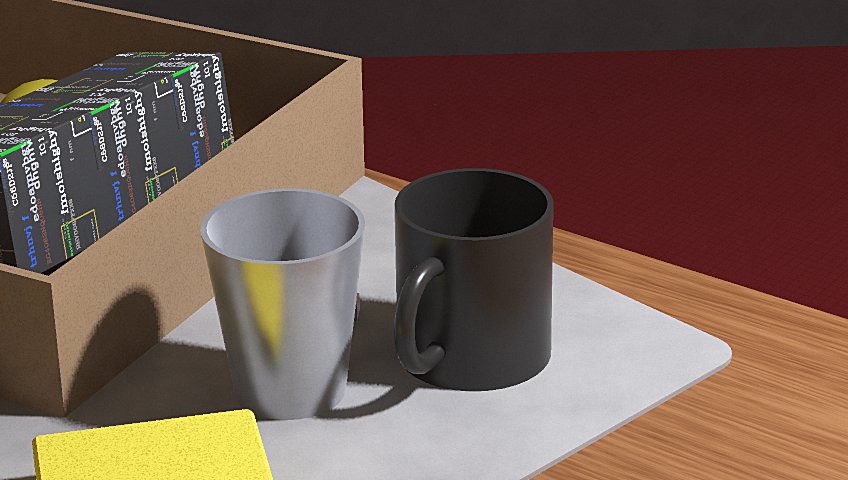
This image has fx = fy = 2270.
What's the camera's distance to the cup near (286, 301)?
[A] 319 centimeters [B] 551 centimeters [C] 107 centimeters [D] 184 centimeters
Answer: C
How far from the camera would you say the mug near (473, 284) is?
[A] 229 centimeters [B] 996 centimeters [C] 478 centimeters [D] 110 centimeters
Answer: D
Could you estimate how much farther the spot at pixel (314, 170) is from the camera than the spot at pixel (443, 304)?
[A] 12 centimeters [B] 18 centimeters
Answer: B
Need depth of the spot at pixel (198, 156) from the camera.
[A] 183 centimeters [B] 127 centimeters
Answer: B
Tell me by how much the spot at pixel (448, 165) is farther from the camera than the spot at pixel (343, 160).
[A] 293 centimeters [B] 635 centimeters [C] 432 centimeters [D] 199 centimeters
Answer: D
